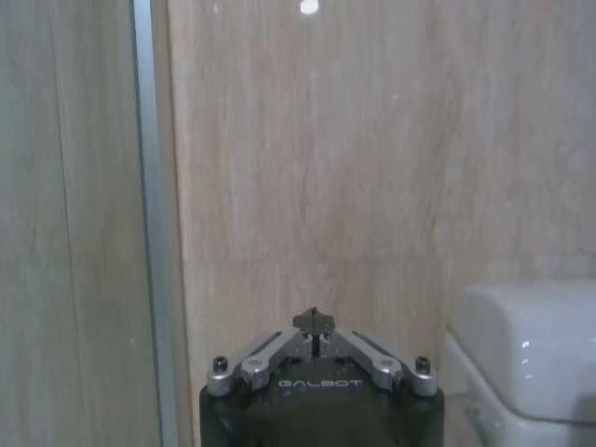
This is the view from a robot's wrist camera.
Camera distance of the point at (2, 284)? 59.2 centimetres.
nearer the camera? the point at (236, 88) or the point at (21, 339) The point at (236, 88).
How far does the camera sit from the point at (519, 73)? 38.7 centimetres.
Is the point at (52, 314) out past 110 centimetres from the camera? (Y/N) N.
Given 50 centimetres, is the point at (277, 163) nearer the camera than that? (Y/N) Y.
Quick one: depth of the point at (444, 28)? 38.8 centimetres.
